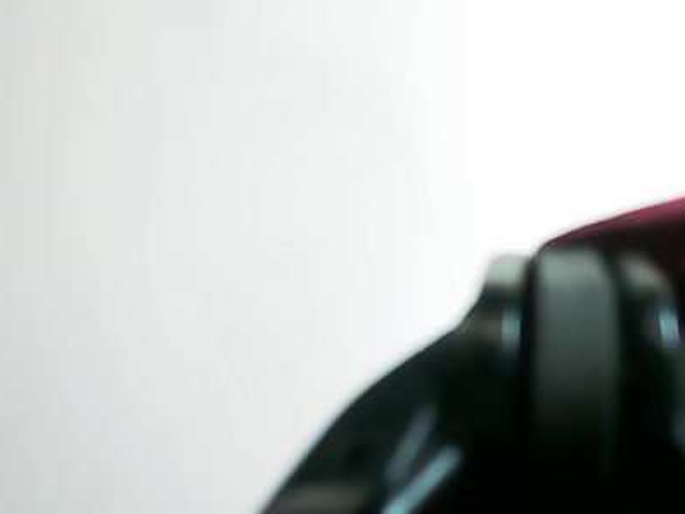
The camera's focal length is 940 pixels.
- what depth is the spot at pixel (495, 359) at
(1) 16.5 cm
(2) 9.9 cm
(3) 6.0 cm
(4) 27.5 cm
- (2) 9.9 cm
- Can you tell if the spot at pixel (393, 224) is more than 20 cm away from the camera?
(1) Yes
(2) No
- (1) Yes
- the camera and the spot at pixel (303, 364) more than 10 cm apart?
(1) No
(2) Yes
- (2) Yes
